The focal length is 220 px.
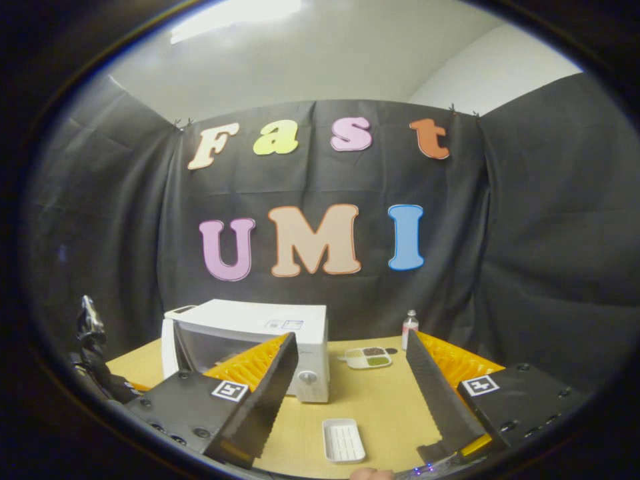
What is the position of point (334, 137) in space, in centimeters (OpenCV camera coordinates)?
(5.5, -57.9, 95.2)

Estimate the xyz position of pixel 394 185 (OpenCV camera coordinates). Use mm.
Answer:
(351, -305, 963)

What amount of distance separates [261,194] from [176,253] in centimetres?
54.4

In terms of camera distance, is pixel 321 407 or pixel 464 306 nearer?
pixel 321 407

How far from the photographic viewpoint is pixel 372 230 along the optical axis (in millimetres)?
970

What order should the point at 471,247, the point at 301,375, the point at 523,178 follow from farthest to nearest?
the point at 471,247, the point at 523,178, the point at 301,375

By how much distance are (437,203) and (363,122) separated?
2.044 feet

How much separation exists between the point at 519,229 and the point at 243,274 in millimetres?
1285

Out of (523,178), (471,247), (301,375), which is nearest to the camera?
(301,375)

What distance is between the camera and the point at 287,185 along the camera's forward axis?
930 mm

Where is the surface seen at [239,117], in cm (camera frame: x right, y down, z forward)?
(-44.8, -72.6, 89.3)

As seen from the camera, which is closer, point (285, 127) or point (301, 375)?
point (301, 375)

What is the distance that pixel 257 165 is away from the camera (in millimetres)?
912

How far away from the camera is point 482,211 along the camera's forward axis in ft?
2.840

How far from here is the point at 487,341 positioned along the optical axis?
764mm

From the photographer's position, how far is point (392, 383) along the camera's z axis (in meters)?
0.533

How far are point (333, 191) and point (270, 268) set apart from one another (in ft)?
1.592

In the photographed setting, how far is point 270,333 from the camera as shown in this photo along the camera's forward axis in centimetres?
48.6

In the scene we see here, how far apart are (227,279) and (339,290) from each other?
1.736 ft

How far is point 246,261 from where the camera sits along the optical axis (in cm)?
92.9

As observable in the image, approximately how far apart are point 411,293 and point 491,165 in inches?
36.24

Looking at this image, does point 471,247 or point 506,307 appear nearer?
point 506,307

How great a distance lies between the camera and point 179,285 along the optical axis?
2.937 ft
